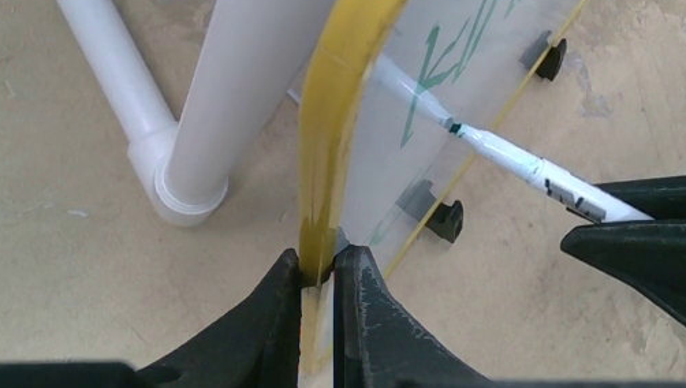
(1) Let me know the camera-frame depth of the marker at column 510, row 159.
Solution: Roughly 18.6 centimetres.
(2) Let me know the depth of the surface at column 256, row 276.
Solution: Roughly 32.1 centimetres.
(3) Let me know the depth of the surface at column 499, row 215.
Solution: Roughly 38.0 centimetres.
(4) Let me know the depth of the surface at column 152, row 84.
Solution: Roughly 29.2 centimetres.
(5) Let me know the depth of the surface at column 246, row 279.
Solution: Roughly 32.0 centimetres.
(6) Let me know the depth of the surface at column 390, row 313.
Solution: Roughly 9.9 centimetres.
